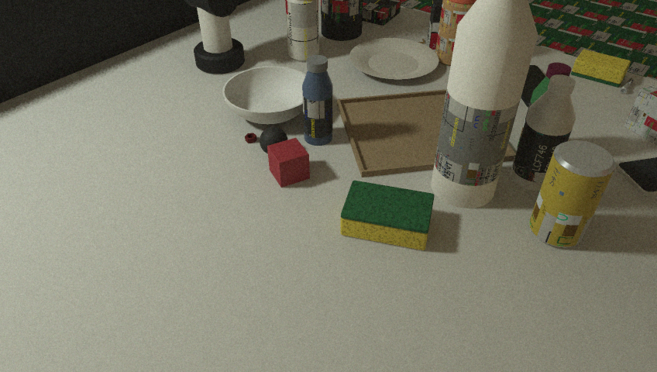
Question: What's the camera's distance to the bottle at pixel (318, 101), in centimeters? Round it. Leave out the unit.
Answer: 76

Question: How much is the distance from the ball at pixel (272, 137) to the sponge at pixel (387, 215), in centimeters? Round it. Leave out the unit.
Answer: 22

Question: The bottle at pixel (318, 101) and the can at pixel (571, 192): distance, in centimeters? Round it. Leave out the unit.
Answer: 36

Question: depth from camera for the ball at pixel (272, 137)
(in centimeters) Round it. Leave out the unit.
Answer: 76

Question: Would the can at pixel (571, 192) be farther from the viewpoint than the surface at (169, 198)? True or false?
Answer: false

